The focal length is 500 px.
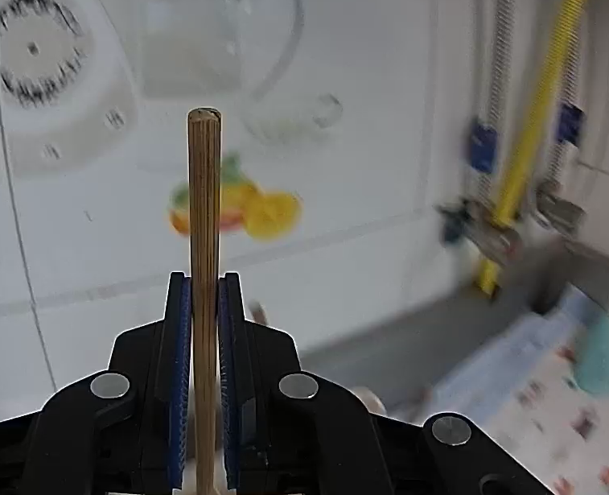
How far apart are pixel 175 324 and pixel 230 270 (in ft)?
0.86

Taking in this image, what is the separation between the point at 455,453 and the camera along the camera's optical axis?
0.07m

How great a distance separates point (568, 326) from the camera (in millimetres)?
611

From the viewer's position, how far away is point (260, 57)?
30.2 cm

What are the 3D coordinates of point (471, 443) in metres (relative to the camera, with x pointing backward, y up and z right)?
(-0.075, -0.033, 0.028)

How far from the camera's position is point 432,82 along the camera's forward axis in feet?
1.30

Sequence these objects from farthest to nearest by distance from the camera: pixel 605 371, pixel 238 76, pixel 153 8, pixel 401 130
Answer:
pixel 605 371, pixel 401 130, pixel 238 76, pixel 153 8

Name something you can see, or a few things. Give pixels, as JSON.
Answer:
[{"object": "single chopstick", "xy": [203, 221]}]

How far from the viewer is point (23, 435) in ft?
0.24

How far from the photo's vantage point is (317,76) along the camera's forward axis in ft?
1.09

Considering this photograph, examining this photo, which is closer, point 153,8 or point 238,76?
point 153,8

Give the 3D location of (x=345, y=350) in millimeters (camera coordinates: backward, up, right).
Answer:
(-452, -95, 40)

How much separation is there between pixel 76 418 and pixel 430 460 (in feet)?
0.19

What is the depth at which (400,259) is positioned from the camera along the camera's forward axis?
46.4cm

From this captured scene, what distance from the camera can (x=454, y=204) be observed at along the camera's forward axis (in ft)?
1.56

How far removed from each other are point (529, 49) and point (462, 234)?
206mm

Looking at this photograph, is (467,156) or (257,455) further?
(467,156)

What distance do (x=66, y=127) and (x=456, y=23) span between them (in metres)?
0.33
